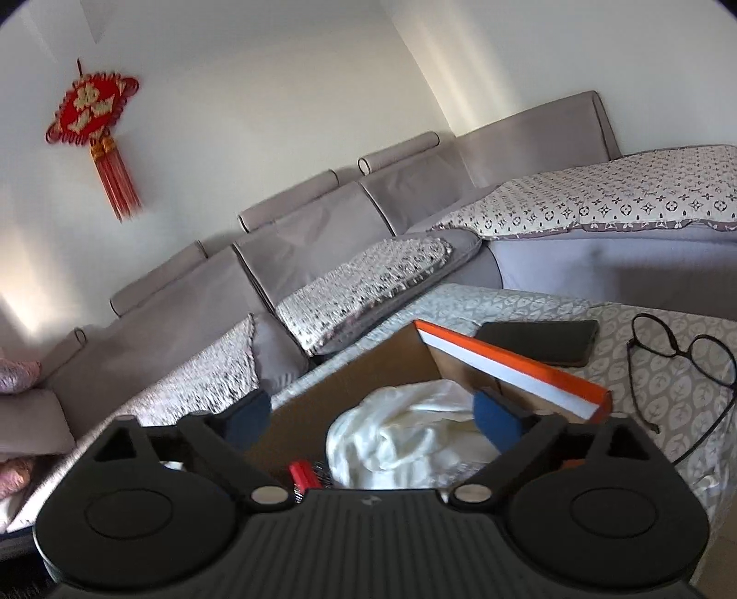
Point (157,134) lies at roughly 38.3in from the camera.
From the camera's viewpoint, the closer of point (566,370) and point (420,482) is point (420,482).
Seen from the camera, point (599,77) lies at a depth of 29.8in.
